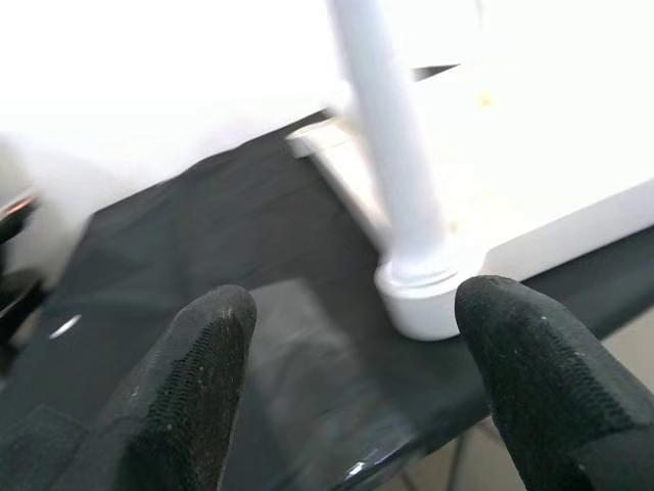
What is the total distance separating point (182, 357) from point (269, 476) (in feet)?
0.55

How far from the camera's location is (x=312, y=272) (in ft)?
1.17

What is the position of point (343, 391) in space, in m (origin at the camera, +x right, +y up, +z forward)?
(0.009, -0.082, 0.235)

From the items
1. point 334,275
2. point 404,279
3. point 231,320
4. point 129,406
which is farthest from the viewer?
point 334,275

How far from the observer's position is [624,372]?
0.06 metres

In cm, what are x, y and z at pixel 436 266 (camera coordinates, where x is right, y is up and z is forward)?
(6.0, -1.1, 22.6)

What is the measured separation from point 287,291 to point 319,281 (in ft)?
0.09

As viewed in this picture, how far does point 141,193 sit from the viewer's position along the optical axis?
83.3 cm

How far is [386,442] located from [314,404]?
49 millimetres

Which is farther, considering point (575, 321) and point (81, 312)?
point (81, 312)

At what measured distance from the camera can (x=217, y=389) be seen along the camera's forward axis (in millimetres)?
75

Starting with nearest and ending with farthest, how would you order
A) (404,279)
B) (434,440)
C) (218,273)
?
(434,440), (404,279), (218,273)

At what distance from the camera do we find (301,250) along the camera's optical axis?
0.40 m

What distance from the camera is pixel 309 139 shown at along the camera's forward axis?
1.931ft

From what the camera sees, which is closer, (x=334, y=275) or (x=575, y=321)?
(x=575, y=321)

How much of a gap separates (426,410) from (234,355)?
0.15 metres

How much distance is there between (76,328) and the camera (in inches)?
16.67

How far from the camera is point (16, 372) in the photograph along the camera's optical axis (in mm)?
388

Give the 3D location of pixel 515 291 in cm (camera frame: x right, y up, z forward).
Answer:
(3.9, -0.9, 8.5)

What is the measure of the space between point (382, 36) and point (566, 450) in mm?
159

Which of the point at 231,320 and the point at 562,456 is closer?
the point at 562,456

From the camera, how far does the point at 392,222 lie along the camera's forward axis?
221mm

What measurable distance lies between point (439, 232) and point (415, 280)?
30mm
